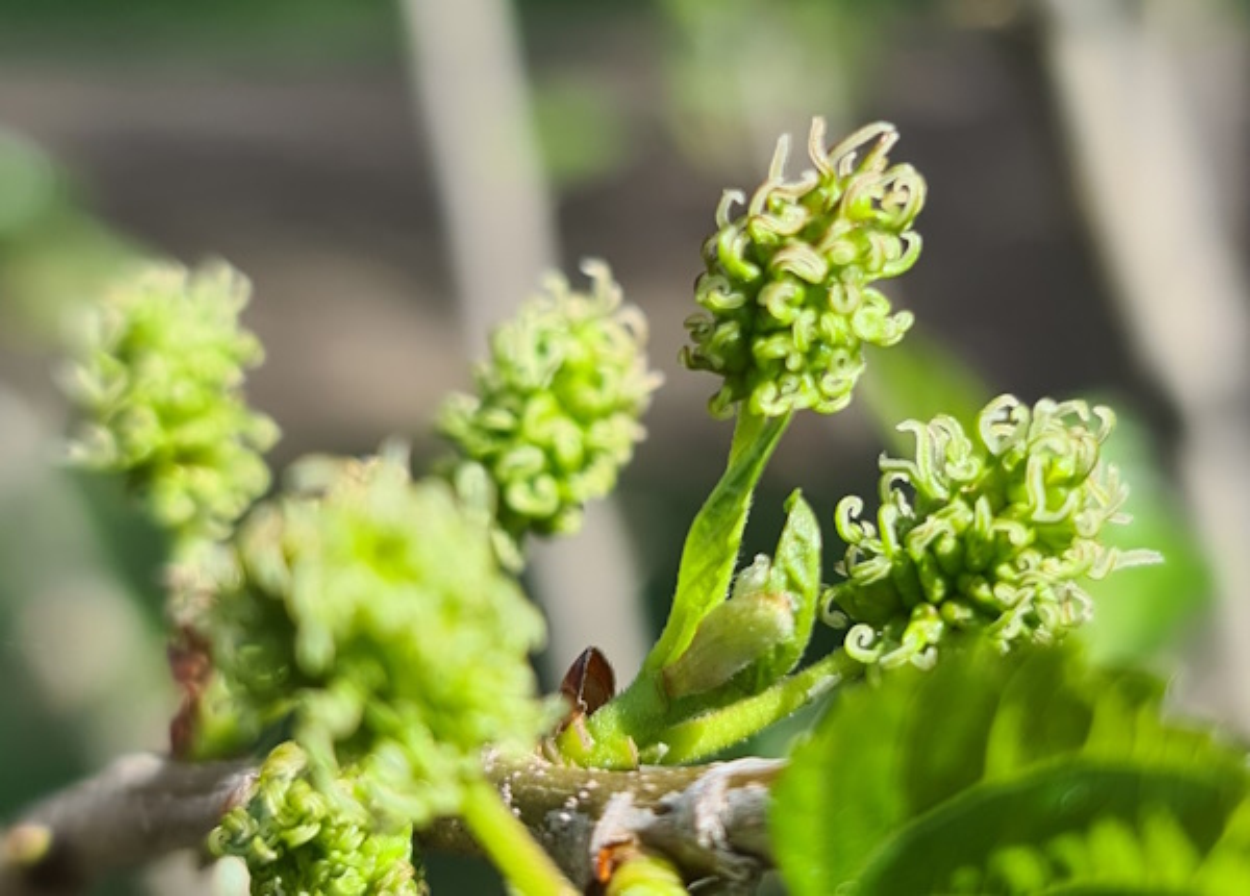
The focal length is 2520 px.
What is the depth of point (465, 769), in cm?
7.6
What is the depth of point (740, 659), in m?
0.090
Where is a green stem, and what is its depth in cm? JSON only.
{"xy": [686, 603], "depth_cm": 9.1}
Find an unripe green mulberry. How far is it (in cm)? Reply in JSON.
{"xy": [380, 636], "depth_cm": 7.3}
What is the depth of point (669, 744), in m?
0.089
